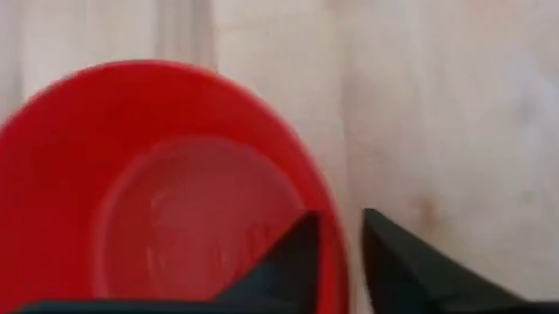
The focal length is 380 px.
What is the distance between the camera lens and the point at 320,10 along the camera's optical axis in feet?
0.452

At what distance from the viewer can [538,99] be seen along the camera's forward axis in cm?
11.4

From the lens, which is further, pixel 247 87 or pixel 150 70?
pixel 247 87

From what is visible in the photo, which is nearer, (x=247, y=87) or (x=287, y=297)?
(x=287, y=297)

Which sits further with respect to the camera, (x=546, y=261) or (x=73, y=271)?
(x=73, y=271)

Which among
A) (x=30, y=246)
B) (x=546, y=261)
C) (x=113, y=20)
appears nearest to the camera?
(x=546, y=261)

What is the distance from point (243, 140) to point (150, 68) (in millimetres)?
39

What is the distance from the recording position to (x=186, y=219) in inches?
5.60

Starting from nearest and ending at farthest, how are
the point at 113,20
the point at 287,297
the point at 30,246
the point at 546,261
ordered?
1. the point at 287,297
2. the point at 546,261
3. the point at 30,246
4. the point at 113,20

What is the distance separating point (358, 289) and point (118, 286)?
9.2 centimetres

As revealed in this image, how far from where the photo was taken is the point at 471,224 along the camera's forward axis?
0.116m

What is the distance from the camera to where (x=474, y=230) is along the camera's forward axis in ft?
0.378

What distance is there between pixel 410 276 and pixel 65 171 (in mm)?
121

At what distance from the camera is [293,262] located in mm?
71

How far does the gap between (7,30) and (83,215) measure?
10.1 cm

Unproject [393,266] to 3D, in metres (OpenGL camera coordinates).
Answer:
(0.023, -0.022, -0.073)

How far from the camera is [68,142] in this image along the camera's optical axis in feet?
0.419

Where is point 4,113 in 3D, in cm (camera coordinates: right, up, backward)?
(-12.4, 1.9, -17.4)

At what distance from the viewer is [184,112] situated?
13.0 cm

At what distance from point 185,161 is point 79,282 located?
61mm

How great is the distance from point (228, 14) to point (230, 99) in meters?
0.046

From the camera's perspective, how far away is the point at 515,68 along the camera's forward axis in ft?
0.383

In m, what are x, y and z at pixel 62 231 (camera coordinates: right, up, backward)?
(-0.080, -0.028, -0.142)
